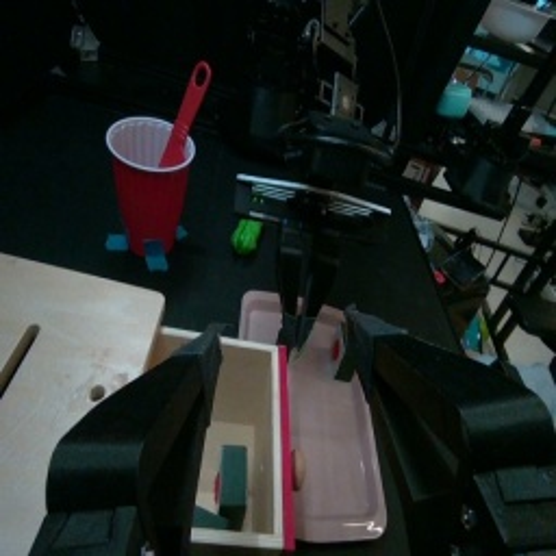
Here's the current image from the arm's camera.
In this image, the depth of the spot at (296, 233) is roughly thirty-one centimetres.
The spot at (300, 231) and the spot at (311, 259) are two centimetres apart.
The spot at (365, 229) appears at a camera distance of thirty-two centimetres.
